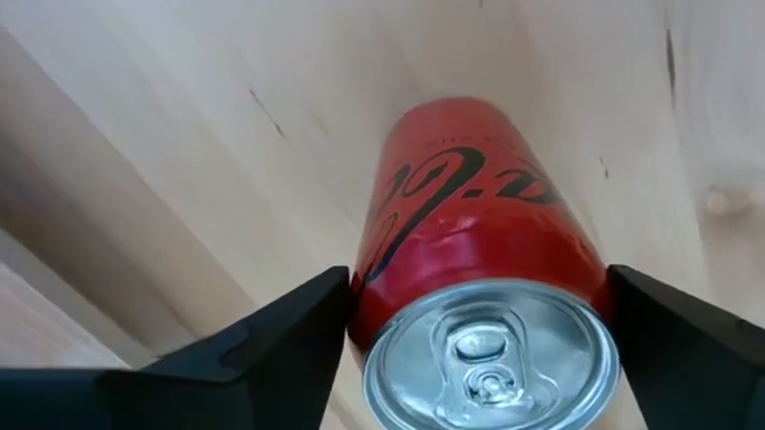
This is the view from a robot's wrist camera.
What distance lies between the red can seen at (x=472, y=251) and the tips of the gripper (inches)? 1.1 inches
